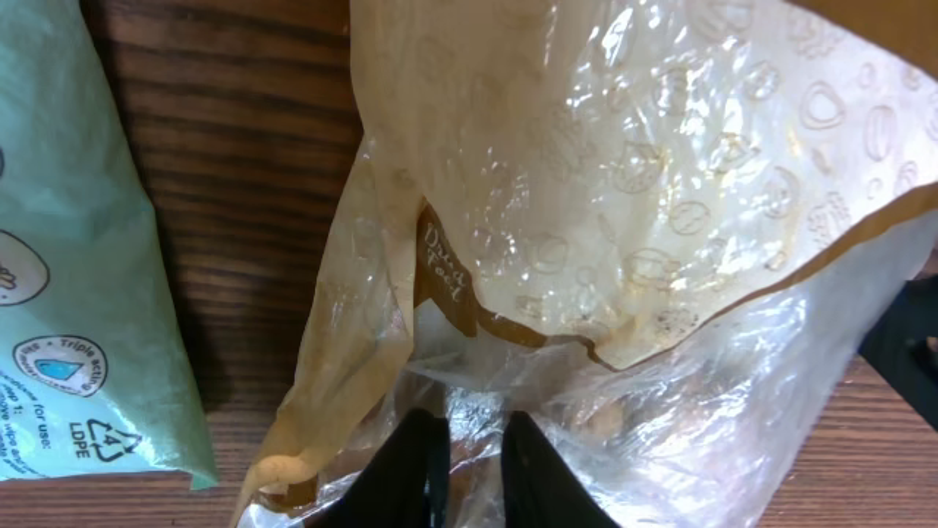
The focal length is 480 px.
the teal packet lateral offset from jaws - Left: 6 centimetres
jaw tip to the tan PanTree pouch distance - 6 centimetres
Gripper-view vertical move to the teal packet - Up
